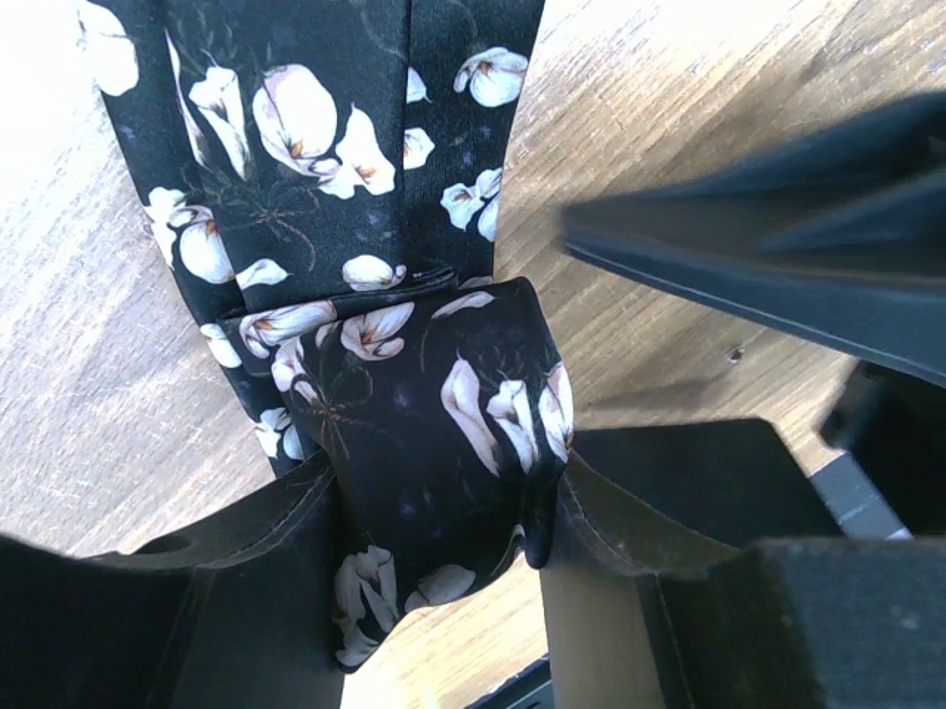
the floral cloth @ (314, 146) from gripper fingertips	7.9 cm.
